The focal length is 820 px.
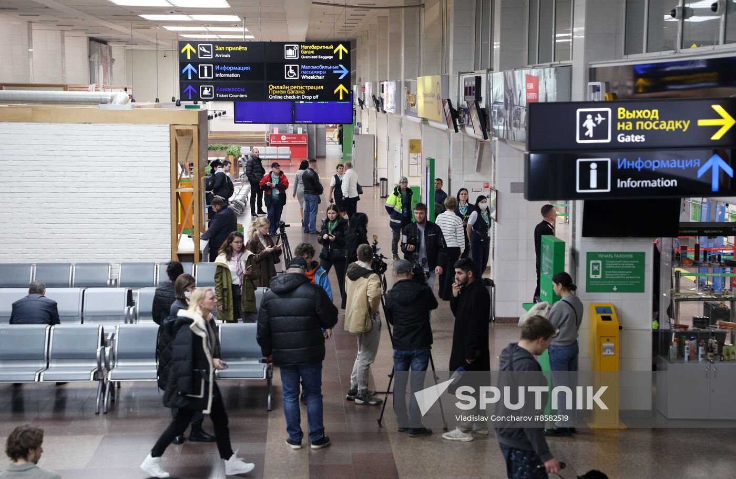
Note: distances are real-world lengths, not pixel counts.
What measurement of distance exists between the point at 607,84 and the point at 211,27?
21665 millimetres

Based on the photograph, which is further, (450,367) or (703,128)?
(450,367)

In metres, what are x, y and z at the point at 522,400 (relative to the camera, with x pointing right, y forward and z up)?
(0.91, 4.79, -0.94)

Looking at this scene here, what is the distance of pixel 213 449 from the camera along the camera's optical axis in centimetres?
708

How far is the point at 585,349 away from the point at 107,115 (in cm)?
772

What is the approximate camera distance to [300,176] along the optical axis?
19.4 metres

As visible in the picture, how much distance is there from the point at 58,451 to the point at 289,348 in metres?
2.20

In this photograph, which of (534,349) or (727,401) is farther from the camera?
(727,401)

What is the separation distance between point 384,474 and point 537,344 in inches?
93.3

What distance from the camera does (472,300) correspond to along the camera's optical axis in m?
7.04

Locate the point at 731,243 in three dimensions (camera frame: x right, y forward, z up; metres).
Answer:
(3.83, 8.61, -0.04)

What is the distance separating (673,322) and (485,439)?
8.33ft

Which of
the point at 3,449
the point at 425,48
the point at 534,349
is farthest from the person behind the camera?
the point at 425,48

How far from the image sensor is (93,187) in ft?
40.0

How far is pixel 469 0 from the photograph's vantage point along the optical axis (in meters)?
15.8

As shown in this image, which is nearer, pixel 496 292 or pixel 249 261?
pixel 249 261

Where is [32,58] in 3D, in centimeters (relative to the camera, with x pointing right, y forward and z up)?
(-1276, 3109, 692)

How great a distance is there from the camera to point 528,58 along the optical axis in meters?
12.0

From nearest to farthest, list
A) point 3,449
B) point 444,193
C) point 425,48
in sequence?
1. point 3,449
2. point 444,193
3. point 425,48

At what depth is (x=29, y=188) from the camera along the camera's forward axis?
12.1 m

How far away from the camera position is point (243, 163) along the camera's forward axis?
3319cm

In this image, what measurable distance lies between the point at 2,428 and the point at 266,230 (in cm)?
352

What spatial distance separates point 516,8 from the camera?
12.1m
